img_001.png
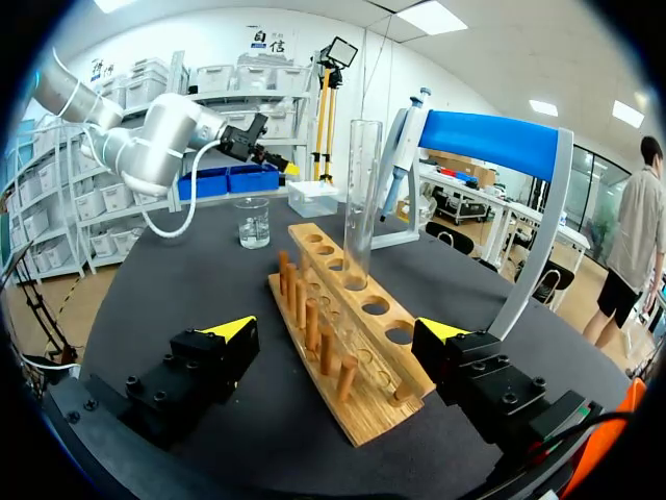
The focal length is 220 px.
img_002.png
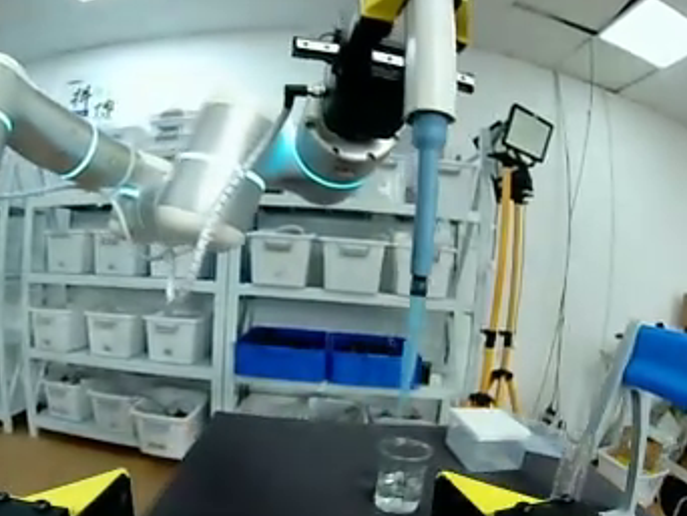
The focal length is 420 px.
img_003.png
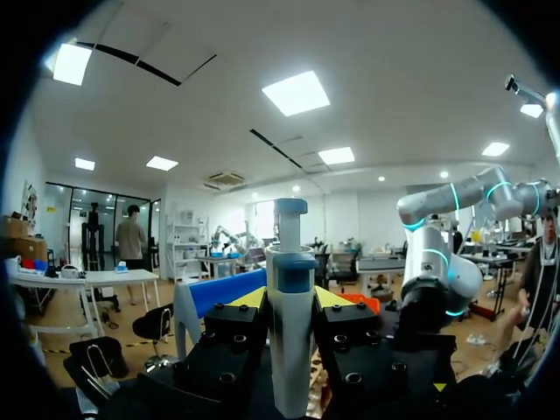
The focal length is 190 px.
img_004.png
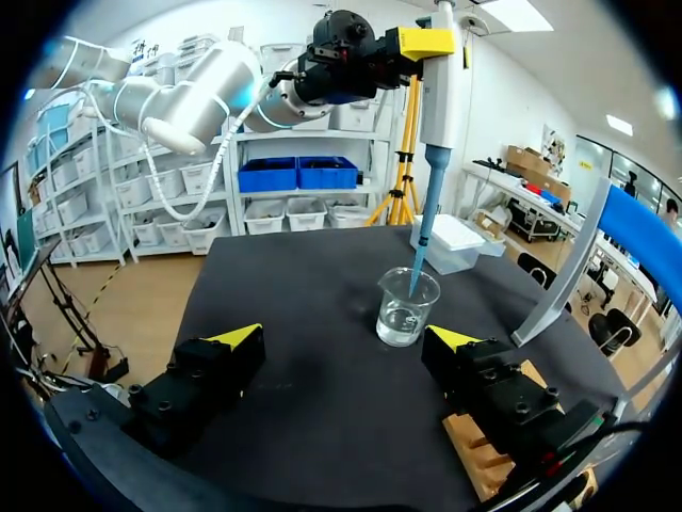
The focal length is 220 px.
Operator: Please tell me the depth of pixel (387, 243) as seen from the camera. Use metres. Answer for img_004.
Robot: Roughly 0.48 m from the viewpoint.
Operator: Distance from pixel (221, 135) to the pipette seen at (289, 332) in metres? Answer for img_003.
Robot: About 2.93 m.
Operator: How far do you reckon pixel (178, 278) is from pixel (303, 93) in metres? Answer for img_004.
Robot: ~1.72 m
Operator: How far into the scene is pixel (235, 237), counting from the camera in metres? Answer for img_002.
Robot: Depth: 0.43 m.
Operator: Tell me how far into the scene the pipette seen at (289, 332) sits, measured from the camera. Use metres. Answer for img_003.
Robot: Close to 0.08 m.
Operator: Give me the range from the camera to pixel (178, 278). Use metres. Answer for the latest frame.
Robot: 1.36 m from the camera.
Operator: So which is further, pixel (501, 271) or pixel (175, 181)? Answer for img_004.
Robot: pixel (175, 181)
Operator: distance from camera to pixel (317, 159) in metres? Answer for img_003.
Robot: Approximately 3.57 m.
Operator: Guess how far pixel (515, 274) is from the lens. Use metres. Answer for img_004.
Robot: About 0.40 m.
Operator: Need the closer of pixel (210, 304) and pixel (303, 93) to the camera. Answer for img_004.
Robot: pixel (303, 93)
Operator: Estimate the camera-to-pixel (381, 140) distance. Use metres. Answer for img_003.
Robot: Looks like 2.67 m.
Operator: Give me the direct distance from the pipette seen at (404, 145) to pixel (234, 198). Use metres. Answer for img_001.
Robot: approx 1.76 m
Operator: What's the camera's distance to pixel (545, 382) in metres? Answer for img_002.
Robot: Roughly 2.48 m from the viewpoint.
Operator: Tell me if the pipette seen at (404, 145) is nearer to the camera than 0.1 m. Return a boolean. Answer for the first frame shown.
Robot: false
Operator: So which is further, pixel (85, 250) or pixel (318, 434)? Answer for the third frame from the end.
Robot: Pixel (85, 250), it's more distant.
